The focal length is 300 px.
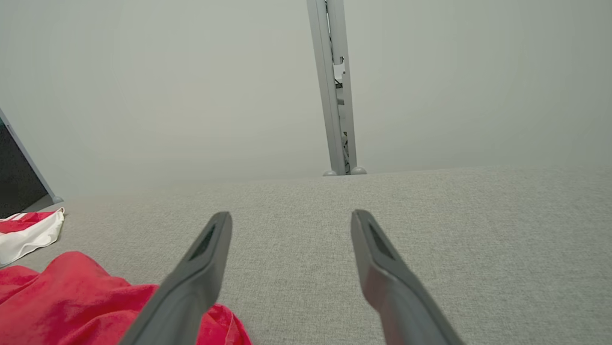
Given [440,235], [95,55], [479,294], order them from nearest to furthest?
[479,294]
[440,235]
[95,55]

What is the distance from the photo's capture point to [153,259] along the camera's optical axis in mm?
323

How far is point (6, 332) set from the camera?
177mm

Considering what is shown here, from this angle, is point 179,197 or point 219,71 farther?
point 219,71

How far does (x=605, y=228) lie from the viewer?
0.278 metres

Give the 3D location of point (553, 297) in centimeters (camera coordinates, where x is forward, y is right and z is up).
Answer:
(22.0, 17.9, -9.0)

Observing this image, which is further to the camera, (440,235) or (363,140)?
(363,140)

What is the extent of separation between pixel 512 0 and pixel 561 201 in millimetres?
422

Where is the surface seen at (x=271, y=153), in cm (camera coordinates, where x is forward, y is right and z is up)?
(76.7, -9.2, 5.0)

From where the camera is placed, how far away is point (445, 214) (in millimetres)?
326

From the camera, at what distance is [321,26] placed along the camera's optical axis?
0.618 meters

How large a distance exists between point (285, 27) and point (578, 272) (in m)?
0.605

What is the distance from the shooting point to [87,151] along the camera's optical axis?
2.773 ft

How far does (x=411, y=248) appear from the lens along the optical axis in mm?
282

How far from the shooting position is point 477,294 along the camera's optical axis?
0.755ft

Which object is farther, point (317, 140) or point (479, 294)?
point (317, 140)

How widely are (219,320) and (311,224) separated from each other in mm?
147

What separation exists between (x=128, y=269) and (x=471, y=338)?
1.074 ft

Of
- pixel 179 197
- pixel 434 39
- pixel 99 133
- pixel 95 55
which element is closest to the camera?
pixel 179 197

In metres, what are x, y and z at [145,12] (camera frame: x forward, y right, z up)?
(0.639, -0.368, 0.365)

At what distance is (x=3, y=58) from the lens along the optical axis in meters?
0.730

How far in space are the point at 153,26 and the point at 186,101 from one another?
0.604 ft

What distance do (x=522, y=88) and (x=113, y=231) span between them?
0.787 metres
